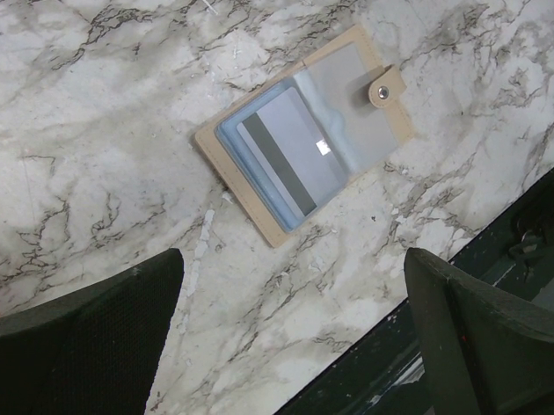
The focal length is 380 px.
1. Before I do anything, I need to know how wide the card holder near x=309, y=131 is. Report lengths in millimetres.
The card holder near x=309, y=131: about 97 mm.
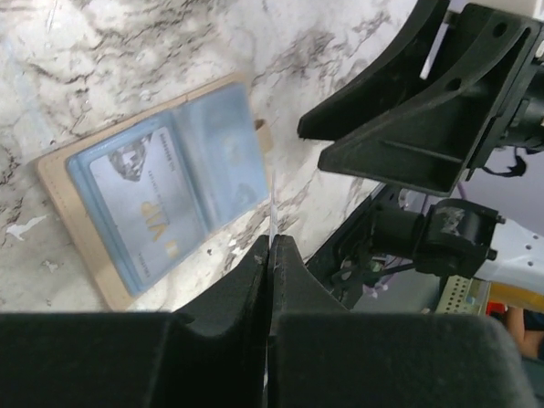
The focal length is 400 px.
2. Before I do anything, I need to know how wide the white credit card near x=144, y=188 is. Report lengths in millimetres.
The white credit card near x=144, y=188: about 55 mm.
